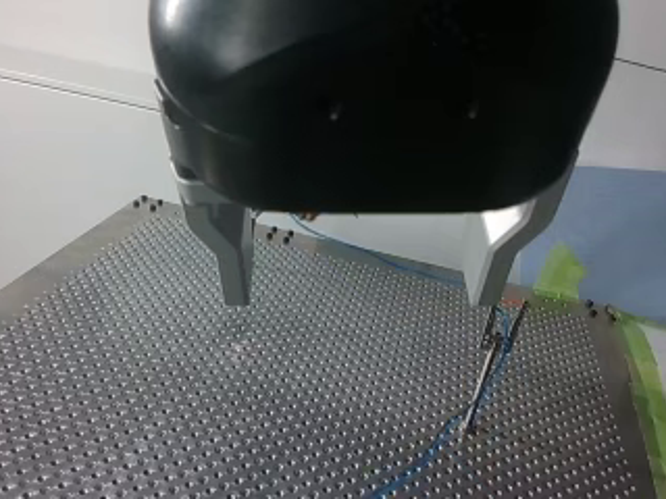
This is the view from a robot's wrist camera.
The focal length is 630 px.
How far into the scene is the clip located at 488,364, counting from the camera? [millimeters]

670

The spot at 44,129 and the spot at 127,312: which is further from the camera?

spot at 44,129

how much farther is the spot at 57,177 compared to the spot at 229,308
[millimeters]

830

For the spot at 165,148 and the spot at 450,381, which is farther from the camera?

spot at 165,148

For the log: distance between the clip located at 488,364 and the spot at 44,129? [millimeters]

1383

Let me know the depth of the spot at 356,360. [millimeters]

784

For the log: distance between the spot at 356,360 and the spot at 229,308? [millimeters]

187

